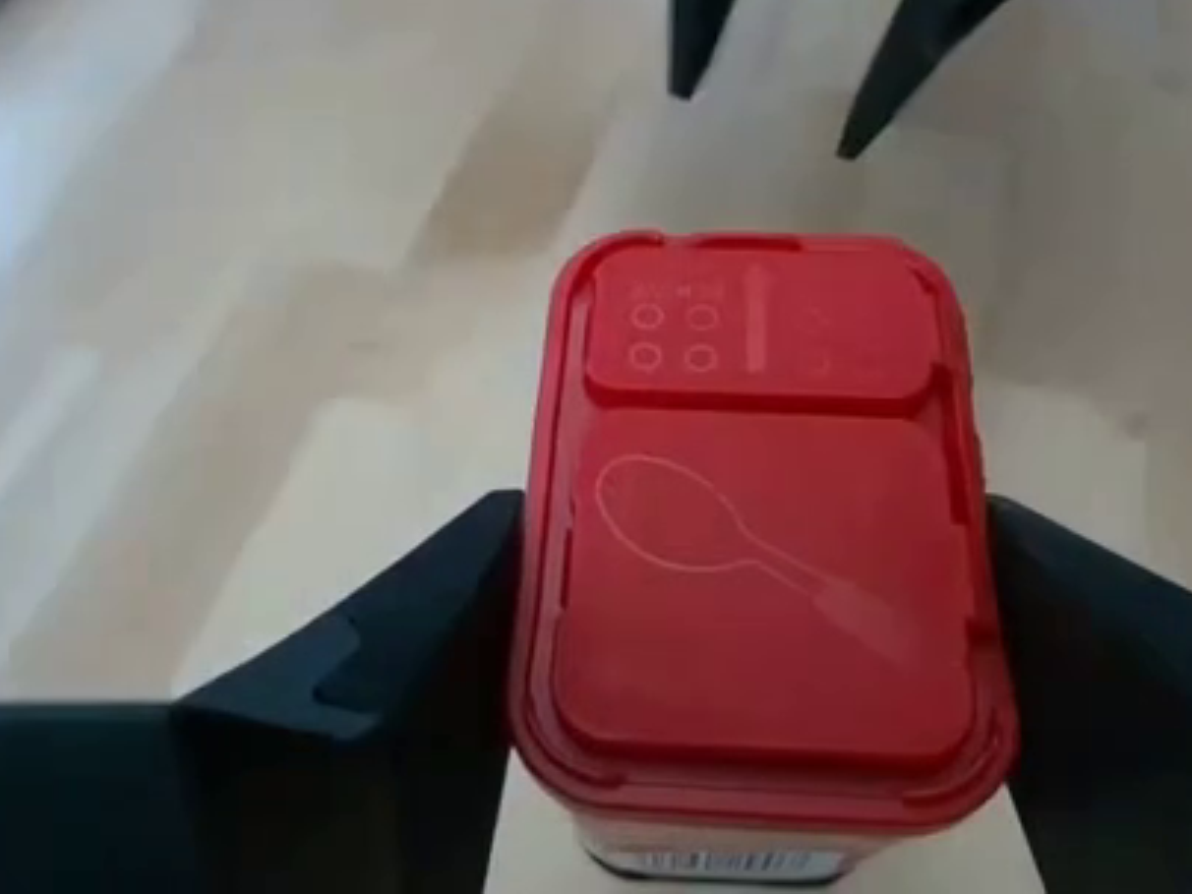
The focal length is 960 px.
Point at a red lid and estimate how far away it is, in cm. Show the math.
Pixel: (759, 517)
Endpoints: (523, 556), (989, 556)
Span in pixels = 989 - 523 = 466 px
Real span ≈ 4.4 cm
Depth = focal length · real span / span in pixels = 960 · 4.4 / 466 = 9.1 cm
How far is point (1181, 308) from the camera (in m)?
0.291
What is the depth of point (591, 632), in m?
0.087
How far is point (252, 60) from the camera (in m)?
0.383
